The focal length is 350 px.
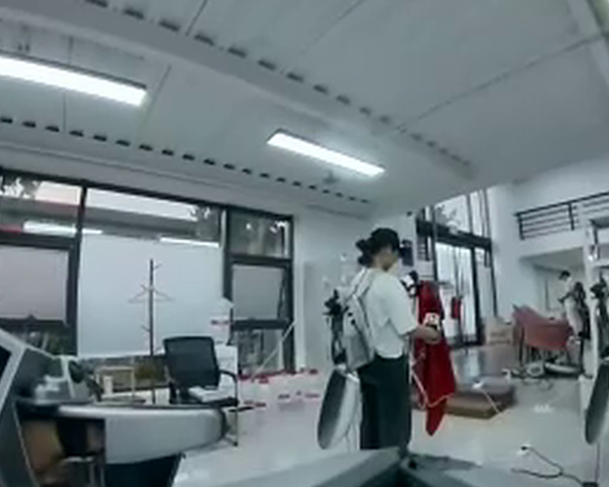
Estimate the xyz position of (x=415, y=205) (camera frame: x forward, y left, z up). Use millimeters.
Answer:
(4790, -1526, 547)

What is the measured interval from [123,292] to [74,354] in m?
0.84

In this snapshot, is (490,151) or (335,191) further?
(335,191)

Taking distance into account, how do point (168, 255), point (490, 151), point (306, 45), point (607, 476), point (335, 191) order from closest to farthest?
1. point (607, 476)
2. point (306, 45)
3. point (490, 151)
4. point (168, 255)
5. point (335, 191)

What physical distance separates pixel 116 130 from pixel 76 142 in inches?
20.76

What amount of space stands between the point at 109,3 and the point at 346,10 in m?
1.48

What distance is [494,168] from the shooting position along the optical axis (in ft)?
12.74

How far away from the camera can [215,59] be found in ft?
7.87

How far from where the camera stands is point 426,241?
5390 millimetres

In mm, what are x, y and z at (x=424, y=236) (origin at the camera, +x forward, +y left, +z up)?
(5380, -1878, 128)

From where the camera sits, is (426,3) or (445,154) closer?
(426,3)

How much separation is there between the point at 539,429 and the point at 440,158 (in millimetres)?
2955

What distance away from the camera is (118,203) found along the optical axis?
4.10m

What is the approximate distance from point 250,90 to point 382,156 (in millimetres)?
1902

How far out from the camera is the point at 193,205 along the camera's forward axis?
15.103ft

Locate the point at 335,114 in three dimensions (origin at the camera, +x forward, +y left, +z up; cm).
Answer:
(292.8, -22.9, 109.2)

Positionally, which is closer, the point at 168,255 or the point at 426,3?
the point at 426,3

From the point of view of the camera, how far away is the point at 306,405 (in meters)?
4.13

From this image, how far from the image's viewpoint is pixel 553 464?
5.602ft

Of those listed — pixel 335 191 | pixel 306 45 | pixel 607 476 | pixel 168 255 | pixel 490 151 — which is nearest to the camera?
pixel 607 476

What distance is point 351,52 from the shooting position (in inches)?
94.89

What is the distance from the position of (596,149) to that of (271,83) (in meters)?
3.34

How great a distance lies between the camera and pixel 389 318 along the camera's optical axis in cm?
170.4
